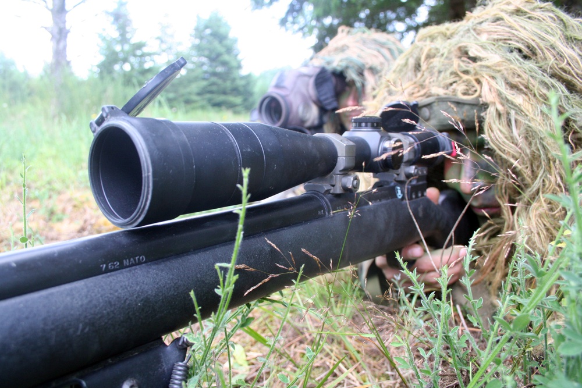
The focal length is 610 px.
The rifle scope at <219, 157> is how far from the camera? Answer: The depth is 15.0 inches.
